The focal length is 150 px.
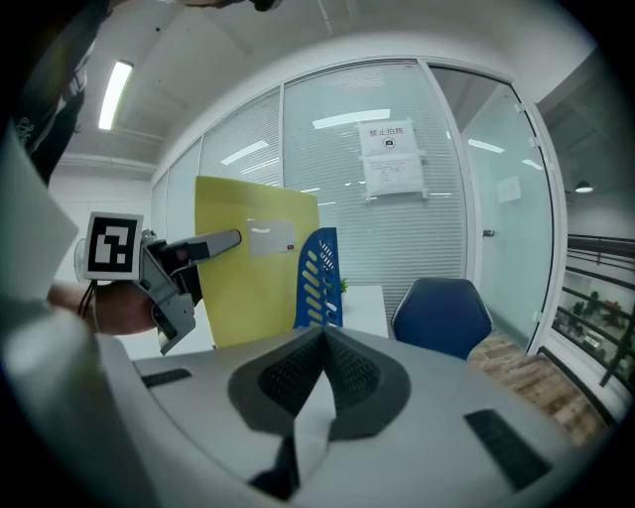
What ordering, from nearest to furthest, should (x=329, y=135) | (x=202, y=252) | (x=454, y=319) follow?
(x=202, y=252) → (x=454, y=319) → (x=329, y=135)

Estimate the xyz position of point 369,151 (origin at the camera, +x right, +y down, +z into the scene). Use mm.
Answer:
(266, -582, 739)

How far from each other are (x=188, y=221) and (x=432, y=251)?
229.9cm

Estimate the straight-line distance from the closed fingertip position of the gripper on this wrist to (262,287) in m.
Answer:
0.153

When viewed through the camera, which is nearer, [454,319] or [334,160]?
[454,319]

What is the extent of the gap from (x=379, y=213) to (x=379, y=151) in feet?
1.192

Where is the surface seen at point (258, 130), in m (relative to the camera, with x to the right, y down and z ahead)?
(-0.525, -1.001, 0.963)

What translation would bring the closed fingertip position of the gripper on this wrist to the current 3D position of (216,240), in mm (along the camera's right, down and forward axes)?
(-127, -69, 60)

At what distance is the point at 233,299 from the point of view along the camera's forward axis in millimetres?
197

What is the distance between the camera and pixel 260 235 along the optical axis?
0.746 ft

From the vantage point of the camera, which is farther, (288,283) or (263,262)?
(288,283)

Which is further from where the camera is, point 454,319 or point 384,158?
point 384,158

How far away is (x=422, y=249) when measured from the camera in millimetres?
734

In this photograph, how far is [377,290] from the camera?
74.1 centimetres

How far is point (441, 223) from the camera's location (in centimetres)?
68.5

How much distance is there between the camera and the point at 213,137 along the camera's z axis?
45.14 inches

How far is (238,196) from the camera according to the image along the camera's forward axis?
20.1cm

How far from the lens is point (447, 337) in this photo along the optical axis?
18.29 inches

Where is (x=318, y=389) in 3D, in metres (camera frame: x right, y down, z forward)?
(-0.008, 0.270, 0.237)

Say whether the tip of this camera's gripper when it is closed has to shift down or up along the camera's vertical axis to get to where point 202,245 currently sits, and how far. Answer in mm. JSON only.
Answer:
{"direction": "up", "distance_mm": 62}

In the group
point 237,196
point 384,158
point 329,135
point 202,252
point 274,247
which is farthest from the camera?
point 329,135

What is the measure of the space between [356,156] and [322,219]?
43.0 cm

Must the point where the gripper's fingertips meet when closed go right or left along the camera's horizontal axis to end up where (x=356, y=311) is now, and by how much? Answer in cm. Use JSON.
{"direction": "right", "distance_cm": 13.8}

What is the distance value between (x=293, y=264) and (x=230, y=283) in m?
0.113

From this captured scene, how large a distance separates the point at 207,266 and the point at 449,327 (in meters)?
0.797

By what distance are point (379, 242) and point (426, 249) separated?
0.866 feet

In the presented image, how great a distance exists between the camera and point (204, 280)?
0.169 metres
